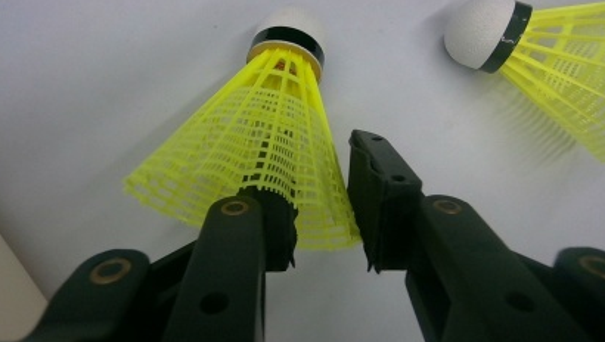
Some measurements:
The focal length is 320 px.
**Find which of the spot at <523, 232> and the spot at <309, 39> lies farther from the camera.**
Ranking the spot at <523, 232> and the spot at <309, 39> by depth, the farther comes out as the spot at <523, 232>.

**What depth does the camera see the spot at <241, 33> at?**
Looking through the camera, the spot at <241, 33> is about 12.7 cm away.

**What's the range from the camera to the spot at <503, 286>?**
The spot at <503, 286> sits 5.0 cm from the camera.

